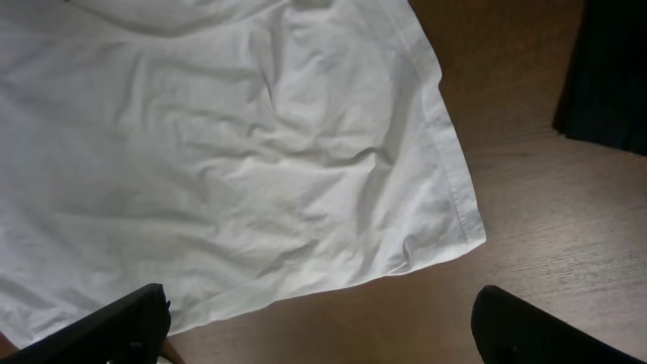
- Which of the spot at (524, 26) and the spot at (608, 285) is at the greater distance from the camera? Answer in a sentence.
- Of the spot at (524, 26) and the spot at (608, 285), the more distant from the viewpoint is the spot at (608, 285).
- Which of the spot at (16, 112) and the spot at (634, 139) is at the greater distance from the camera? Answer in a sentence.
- Of the spot at (16, 112) and the spot at (634, 139), the more distant from the viewpoint is the spot at (16, 112).
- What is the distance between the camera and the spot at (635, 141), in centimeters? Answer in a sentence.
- The camera sees the spot at (635, 141) at a depth of 27.0 centimeters.
